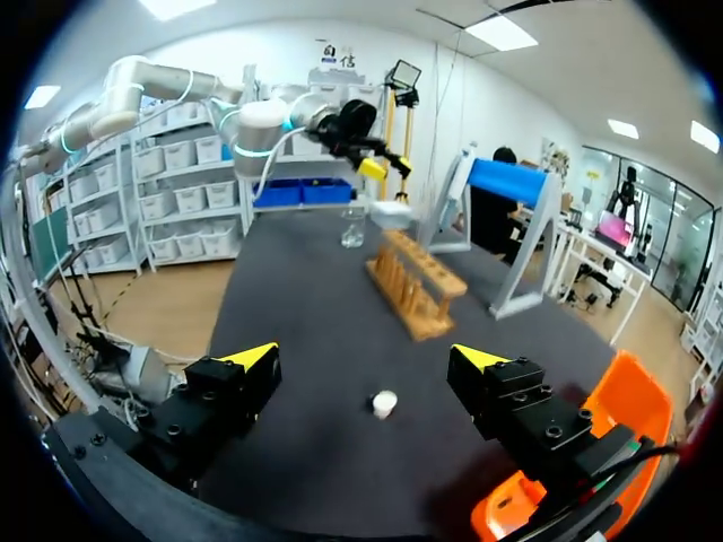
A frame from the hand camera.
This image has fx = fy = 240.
How far back from the lens is the rack near column 417, row 294?
Answer:
It's about 346 mm away.
By how much does the camera's distance to point column 254, row 302 exceed its distance to the stopper near column 384, row 402?
Answer:
Looks like 174 mm.
Quick one: point column 376, row 429 or point column 337, row 142, which is farther out from the camera?
Answer:
Point column 337, row 142.
